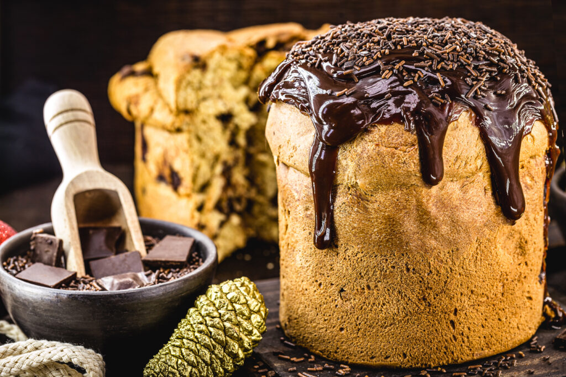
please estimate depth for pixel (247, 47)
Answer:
roughly 23.7 in
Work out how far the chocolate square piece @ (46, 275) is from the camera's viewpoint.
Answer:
roughly 14.9 in
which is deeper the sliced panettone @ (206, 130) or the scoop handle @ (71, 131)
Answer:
the sliced panettone
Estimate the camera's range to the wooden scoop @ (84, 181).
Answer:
roughly 16.4 in
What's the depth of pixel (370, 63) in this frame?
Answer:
roughly 14.3 in
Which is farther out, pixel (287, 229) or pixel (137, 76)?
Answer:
pixel (137, 76)
